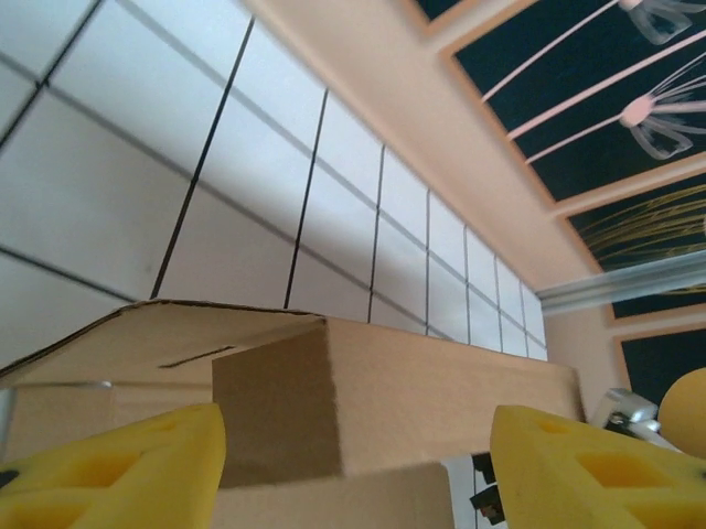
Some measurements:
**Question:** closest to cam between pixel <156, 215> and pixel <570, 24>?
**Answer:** pixel <156, 215>

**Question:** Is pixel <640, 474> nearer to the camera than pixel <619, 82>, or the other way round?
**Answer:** pixel <640, 474>

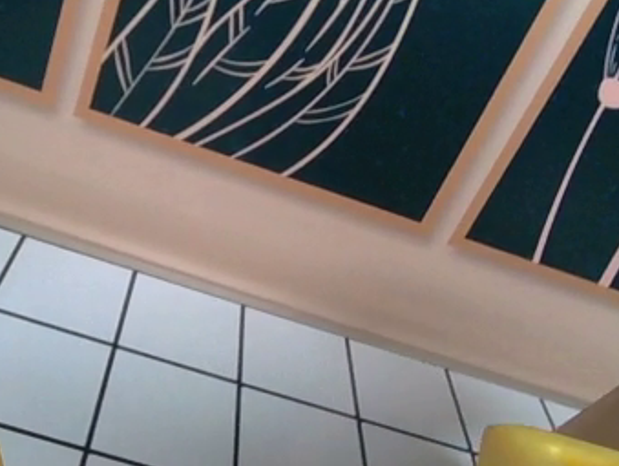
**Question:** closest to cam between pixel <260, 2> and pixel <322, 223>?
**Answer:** pixel <260, 2>

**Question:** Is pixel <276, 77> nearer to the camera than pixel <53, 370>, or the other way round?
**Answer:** pixel <53, 370>

